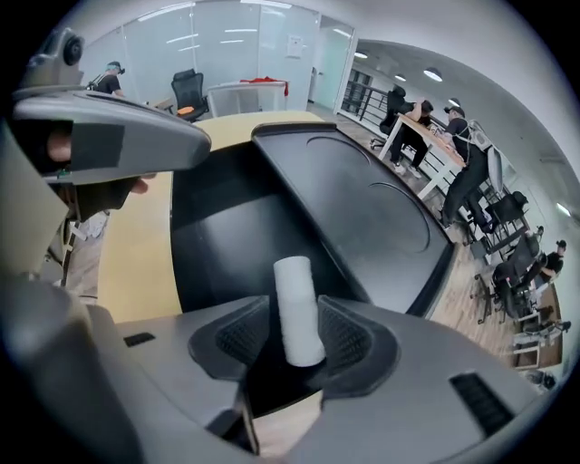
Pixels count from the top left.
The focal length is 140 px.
[request] How far into the scene is the point at 378,132, counting from the camera, in inches? Digits only.
[reply] 94.8
[request] So how far away from us is the point at 257,116 in this picture, in inches? Digits only.
[reply] 14.2
[request] In this picture, how far from the camera is the point at 347,166, in inches? Digits only.
[reply] 5.3
[request] depth of the point at 210,208
(Unit: inches) Digits only.
[reply] 6.0
[request] In this image, which is closer: the point at 394,148 or the point at 303,109?
[reply] point at 394,148
